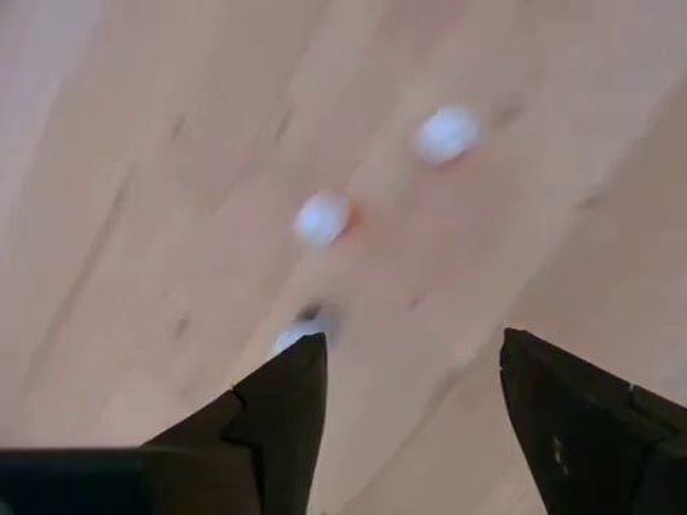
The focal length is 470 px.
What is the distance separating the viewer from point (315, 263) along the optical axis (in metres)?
0.228

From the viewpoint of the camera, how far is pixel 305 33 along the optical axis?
0.215m

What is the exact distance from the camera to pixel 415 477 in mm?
232

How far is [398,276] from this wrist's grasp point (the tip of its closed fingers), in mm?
113

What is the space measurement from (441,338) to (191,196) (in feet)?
0.466

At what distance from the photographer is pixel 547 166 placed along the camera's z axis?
202 mm

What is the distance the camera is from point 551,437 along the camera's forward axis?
8.0 centimetres

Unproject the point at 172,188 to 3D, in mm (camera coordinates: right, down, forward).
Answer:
(-85, -35, 236)

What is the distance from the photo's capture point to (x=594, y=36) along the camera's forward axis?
19.2 centimetres

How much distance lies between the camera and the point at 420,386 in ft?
0.741

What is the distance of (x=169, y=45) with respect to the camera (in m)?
0.228

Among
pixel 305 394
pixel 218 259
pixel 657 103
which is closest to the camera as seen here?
pixel 305 394

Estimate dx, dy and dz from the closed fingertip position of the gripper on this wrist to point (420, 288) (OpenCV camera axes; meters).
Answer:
(0.021, -0.005, 0.111)

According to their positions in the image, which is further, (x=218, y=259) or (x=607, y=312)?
(x=218, y=259)

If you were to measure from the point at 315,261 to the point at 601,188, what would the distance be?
135 mm

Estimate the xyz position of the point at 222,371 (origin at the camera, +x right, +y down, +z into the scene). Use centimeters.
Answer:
(-6.3, 5.9, 24.4)

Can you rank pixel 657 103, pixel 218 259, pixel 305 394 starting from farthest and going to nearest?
1. pixel 218 259
2. pixel 657 103
3. pixel 305 394

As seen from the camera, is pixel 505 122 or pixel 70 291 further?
pixel 70 291

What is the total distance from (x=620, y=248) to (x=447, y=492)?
14.6 cm

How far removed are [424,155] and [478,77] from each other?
1.61 inches

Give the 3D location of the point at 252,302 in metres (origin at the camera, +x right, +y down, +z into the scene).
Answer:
(-0.046, 0.023, 0.236)

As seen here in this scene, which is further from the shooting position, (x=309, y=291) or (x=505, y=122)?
(x=309, y=291)

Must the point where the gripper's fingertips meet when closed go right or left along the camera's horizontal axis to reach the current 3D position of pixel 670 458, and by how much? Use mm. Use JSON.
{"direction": "right", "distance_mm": 23}

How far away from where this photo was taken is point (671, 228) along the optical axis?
19.5 cm

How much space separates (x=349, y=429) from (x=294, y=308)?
0.069 m

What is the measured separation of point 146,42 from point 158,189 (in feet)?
0.233

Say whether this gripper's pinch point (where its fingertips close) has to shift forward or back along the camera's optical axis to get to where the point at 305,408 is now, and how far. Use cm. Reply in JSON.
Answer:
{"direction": "back", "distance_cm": 2.7}
